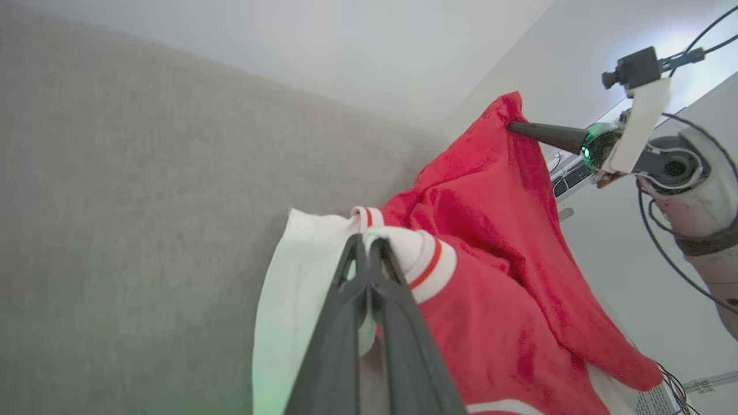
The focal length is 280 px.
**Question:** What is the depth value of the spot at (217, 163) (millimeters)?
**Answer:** 170 mm

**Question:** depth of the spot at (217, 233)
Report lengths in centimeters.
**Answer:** 14.4 cm

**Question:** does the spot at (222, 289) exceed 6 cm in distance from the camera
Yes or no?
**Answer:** Yes

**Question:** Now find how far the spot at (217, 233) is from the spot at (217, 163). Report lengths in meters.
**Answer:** 0.049 m

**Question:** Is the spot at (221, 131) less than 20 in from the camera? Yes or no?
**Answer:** Yes

